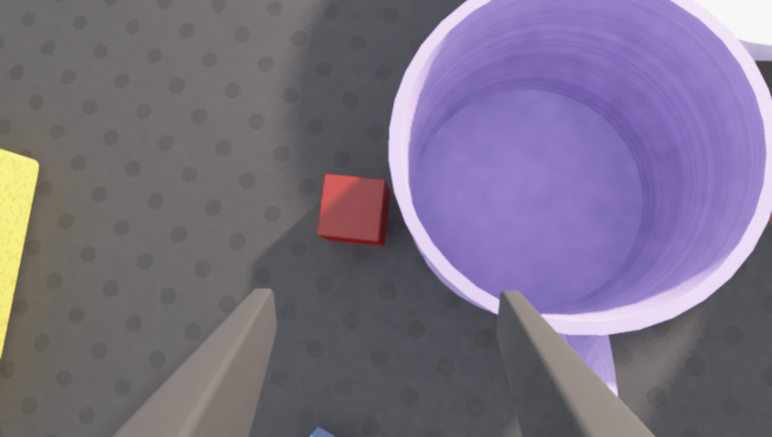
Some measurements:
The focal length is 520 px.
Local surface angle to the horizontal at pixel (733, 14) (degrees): 13
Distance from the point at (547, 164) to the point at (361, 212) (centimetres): 7.3
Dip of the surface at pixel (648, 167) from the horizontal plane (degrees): 90
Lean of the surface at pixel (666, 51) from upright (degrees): 0
